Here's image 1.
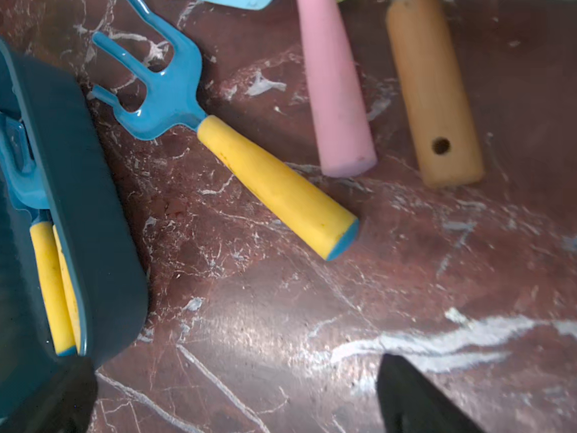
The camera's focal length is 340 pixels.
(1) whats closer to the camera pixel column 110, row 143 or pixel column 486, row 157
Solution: pixel column 486, row 157
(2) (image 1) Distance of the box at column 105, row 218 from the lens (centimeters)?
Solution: 21.9
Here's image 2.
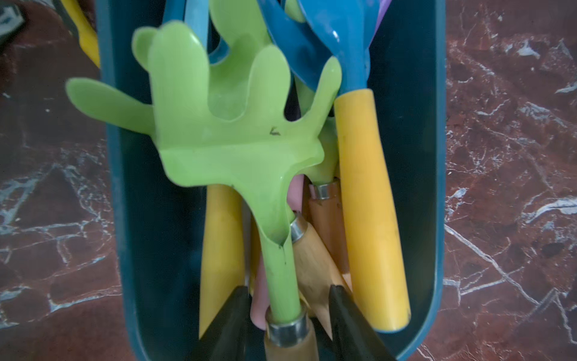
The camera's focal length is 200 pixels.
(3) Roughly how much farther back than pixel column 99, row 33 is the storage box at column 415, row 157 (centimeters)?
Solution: 3.9
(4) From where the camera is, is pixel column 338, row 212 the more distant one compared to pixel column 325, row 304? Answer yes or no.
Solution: Yes
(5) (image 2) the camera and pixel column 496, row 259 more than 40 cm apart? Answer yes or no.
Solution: No
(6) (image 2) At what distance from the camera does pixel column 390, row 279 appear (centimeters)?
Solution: 8.6
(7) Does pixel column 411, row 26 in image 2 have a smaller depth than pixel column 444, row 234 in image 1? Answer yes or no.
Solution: Yes
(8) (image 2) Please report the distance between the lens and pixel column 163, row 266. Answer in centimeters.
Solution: 11.3
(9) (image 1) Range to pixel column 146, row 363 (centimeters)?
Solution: 25.1
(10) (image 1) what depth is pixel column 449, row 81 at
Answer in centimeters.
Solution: 14.9
